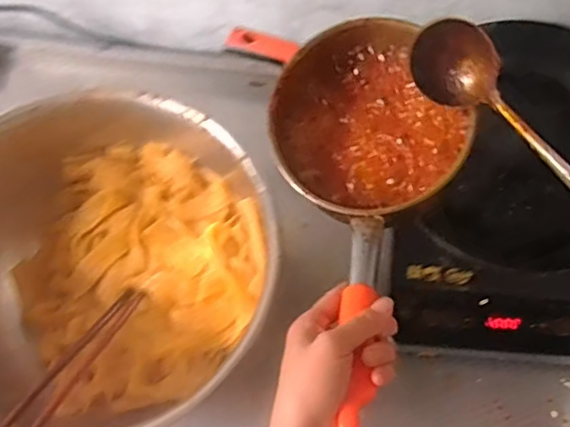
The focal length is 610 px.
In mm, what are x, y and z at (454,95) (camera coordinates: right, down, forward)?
(143, -97, 502)

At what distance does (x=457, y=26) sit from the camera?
0.464 metres

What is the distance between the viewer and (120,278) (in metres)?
0.772

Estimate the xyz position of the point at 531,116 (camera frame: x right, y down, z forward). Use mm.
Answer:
(317, -124, 754)

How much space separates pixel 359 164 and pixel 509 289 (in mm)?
286

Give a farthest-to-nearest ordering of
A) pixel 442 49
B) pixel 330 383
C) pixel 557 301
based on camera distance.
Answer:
pixel 557 301
pixel 442 49
pixel 330 383

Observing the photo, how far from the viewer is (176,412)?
1.991ft

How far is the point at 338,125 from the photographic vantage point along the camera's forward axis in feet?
1.847

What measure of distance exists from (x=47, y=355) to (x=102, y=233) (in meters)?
0.167

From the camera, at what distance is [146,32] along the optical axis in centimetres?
93.2

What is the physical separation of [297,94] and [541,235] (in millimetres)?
344

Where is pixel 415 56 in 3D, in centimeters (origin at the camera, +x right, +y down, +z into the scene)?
(10.7, -12.5, 49.5)

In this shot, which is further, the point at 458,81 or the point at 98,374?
the point at 98,374

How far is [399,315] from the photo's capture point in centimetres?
69.9

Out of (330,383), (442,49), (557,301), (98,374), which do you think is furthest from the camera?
(98,374)

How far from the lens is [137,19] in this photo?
91.1 cm

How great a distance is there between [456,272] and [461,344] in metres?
0.086

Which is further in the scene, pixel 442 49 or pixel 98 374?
pixel 98 374

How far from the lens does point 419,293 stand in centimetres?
70.3

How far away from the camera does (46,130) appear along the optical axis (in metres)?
0.741

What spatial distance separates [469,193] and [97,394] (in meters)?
0.507

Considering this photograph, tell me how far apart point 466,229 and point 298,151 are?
27.0cm

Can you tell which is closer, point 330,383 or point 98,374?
point 330,383
